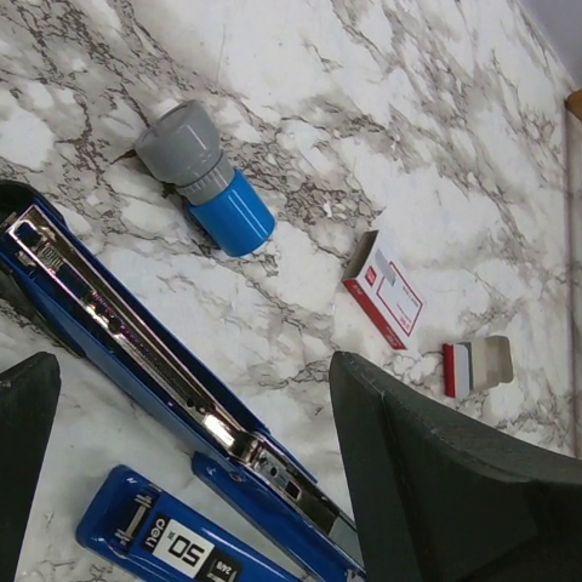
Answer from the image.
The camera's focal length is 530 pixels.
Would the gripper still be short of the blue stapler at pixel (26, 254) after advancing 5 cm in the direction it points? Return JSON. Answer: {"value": false}
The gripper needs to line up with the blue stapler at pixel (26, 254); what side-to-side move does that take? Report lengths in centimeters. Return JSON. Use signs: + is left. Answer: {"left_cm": 5.4}
